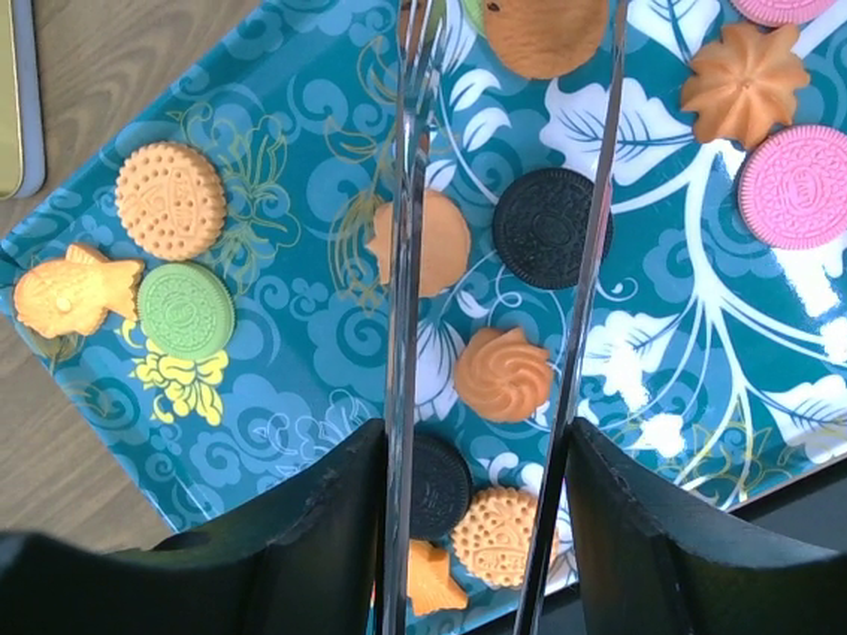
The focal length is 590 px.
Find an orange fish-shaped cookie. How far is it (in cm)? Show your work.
Pixel: (67, 295)
Edge pixels: (13, 295), (137, 285)
Size in pixels = sqrt((137 - 13)^2 + (295 - 285)^2) = 124 px
Physical size ≈ 5.4 cm
Depth = focal length * physical size / size in pixels = 590 * 5.4 / 124 = 25.7 cm
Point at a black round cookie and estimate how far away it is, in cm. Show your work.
Pixel: (540, 224)
Edge pixels: (530, 283), (549, 169)
Size in pixels = sqrt((549 - 530)^2 + (283 - 169)^2) = 116 px
Physical size ≈ 4.3 cm
Depth = focal length * physical size / size in pixels = 590 * 4.3 / 116 = 21.9 cm
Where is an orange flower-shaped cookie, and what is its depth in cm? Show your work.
Pixel: (744, 82)
Edge pixels: (688, 82), (797, 89)
Size in pixels = sqrt((797 - 688)^2 + (89 - 82)^2) = 109 px
Physical size ≈ 3.8 cm
Depth = focal length * physical size / size in pixels = 590 * 3.8 / 109 = 20.6 cm
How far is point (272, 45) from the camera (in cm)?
23.3
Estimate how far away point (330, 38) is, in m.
0.229
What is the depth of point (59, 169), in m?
0.263
